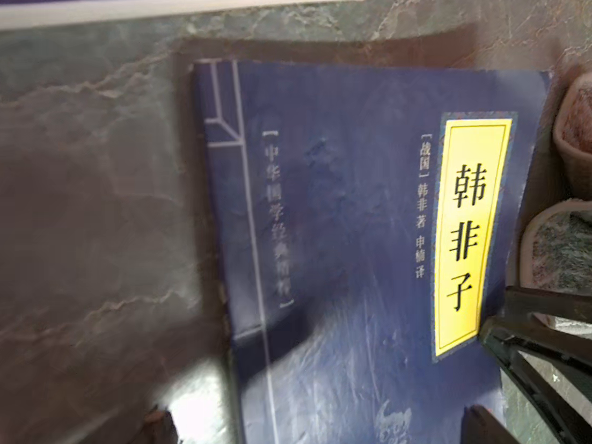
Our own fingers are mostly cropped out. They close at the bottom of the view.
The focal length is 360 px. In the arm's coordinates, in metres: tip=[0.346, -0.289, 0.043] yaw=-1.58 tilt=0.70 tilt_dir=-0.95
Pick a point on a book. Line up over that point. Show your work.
Book: at (368, 168)
Going straight down, the gripper lands at: (282, 389)
Gap right in the picture ≈ 0.030 m
Gap up in the picture ≈ 0.064 m
Picture right, in the arm's axes = (cos(yaw), sin(yaw)) = (cos(-1.58), sin(-1.58)) = (-0.009, -1.000)
Picture up, in the arm's axes = (-sin(yaw), cos(yaw)) = (1.000, -0.009)
Move = gap right · picture right + gap up · picture up = 0.030 · (-0.009, -1.000) + 0.064 · (1.000, -0.009) = (0.064, -0.031) m
Target = tip + move = (0.346, -0.289) + (0.064, -0.031) = (0.410, -0.320) m
Length of the move = √(0.064² + (-0.031)²) = 0.071 m
Lined up before moving (within 0.02 m)? 0.071 ≥ 0.02, so no
